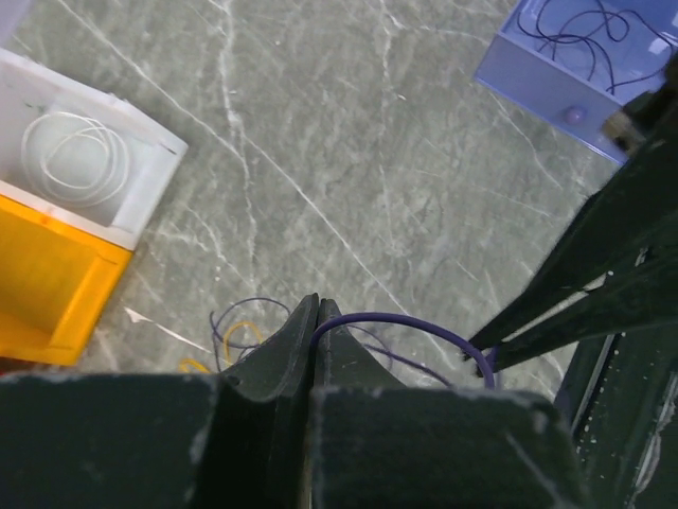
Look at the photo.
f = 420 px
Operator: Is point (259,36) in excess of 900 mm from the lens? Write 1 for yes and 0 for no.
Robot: 0
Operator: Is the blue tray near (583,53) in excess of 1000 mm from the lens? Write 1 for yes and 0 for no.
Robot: 0
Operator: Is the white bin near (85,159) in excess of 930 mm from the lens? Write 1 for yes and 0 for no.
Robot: 0
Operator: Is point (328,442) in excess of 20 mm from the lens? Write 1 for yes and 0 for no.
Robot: 1
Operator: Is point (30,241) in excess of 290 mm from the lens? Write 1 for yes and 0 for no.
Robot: 1
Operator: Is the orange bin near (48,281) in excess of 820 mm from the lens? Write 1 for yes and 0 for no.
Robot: 0
